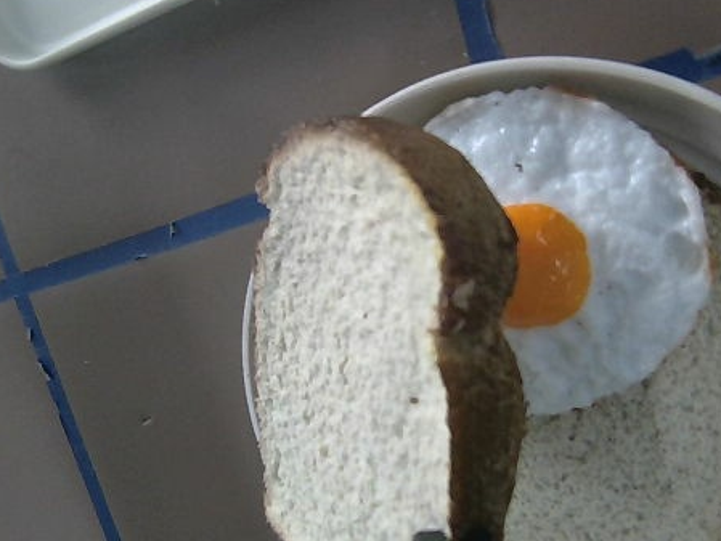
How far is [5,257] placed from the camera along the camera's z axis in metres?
0.349

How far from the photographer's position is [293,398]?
0.189 metres

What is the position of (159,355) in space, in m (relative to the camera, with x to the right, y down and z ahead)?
(-0.084, 0.036, 0.317)

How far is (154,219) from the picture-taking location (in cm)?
30.0

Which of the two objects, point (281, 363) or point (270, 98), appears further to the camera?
point (270, 98)

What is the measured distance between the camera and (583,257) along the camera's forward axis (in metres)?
0.193

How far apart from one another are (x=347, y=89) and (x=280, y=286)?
0.288 feet

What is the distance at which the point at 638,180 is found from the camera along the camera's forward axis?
0.187m

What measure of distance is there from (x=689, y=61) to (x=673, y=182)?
0.122ft

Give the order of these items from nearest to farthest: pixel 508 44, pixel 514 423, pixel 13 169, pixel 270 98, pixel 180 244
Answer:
pixel 514 423 → pixel 508 44 → pixel 270 98 → pixel 180 244 → pixel 13 169

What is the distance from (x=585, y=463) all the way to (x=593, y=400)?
0.079ft

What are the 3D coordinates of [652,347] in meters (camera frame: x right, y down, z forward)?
(0.077, 0.020, 0.193)

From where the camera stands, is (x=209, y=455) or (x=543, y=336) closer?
(x=543, y=336)

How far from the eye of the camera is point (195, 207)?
289mm

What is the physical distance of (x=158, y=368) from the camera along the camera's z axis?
1.047ft

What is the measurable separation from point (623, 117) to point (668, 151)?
14 millimetres

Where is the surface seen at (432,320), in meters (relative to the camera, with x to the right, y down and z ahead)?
(0.014, 0.010, 0.143)

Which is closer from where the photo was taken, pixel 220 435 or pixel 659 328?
pixel 659 328

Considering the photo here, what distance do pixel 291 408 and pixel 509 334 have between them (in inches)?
2.53

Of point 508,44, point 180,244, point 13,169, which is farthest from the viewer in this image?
point 13,169

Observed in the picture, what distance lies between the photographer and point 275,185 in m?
0.180

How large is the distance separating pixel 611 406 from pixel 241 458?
161 mm

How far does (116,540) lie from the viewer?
36.0 centimetres
